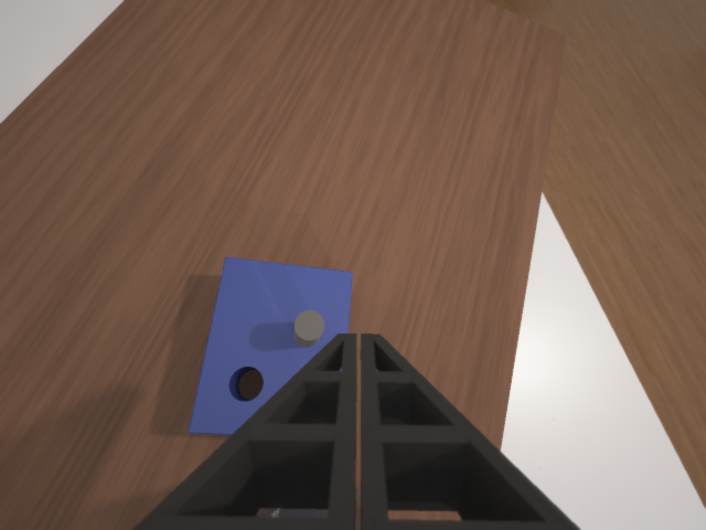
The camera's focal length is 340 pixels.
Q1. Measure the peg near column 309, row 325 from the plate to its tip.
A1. 23 mm.

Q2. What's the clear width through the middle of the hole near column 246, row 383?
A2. 14 mm.

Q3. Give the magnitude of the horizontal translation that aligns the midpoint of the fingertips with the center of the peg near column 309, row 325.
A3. 16 mm.

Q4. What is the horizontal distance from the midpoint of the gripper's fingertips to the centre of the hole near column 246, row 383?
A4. 35 mm.

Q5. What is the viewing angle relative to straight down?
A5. 22°.

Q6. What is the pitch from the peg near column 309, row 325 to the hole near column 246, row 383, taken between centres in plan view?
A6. 32 mm.

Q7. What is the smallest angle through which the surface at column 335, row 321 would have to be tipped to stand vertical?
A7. 90°.

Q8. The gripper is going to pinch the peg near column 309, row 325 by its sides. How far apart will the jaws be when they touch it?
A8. 12 mm.

